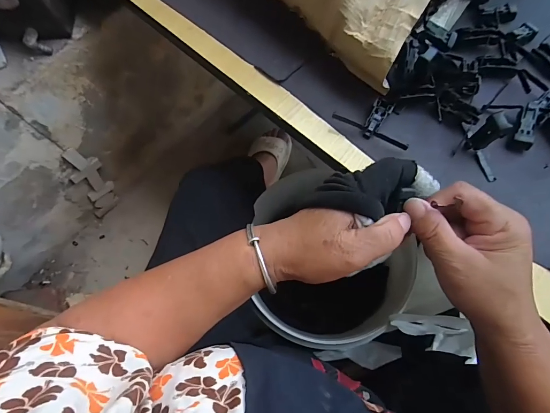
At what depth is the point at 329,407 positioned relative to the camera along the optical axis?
23.0cm

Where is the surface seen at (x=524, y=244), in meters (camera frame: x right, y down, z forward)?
(0.162, 0.024, 0.209)

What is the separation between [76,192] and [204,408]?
2.356ft

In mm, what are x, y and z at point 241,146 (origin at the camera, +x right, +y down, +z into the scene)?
(-96, -172, 921)

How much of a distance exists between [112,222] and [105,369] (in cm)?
73.5

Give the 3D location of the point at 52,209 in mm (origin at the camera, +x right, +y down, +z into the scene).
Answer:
(-505, 7, 732)

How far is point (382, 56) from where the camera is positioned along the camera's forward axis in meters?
0.314

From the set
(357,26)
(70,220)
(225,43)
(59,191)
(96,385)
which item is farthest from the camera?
(70,220)

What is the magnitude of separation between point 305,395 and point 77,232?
0.834 metres

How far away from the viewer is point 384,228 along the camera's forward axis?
0.711 ft

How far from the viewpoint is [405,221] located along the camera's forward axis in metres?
0.229

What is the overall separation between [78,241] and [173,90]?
18.47 inches

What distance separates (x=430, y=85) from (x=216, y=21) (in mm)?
278

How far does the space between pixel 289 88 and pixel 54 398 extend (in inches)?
13.54

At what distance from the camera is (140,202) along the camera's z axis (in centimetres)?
87.3

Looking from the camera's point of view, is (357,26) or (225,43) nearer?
(357,26)

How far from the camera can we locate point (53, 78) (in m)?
0.543

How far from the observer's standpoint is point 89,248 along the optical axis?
33.35 inches

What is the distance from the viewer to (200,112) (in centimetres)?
90.3

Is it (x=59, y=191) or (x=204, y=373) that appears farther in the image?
(x=59, y=191)

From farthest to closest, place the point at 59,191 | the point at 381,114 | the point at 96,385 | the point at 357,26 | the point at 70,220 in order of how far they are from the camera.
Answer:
1. the point at 70,220
2. the point at 59,191
3. the point at 381,114
4. the point at 357,26
5. the point at 96,385

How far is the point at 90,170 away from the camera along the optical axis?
0.731 m

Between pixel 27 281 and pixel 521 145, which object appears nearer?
pixel 521 145
